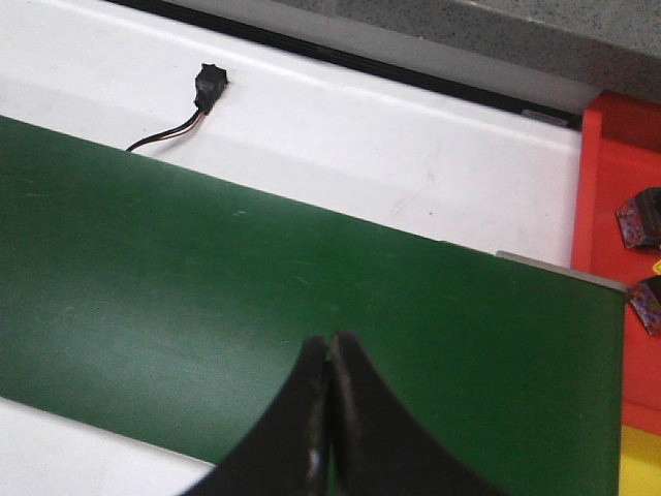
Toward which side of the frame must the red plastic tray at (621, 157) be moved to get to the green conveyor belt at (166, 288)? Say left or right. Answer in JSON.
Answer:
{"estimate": "left"}
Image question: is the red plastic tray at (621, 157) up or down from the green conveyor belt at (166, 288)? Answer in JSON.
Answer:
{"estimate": "up"}
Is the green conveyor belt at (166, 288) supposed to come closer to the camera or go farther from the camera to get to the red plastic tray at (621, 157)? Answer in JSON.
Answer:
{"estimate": "farther"}
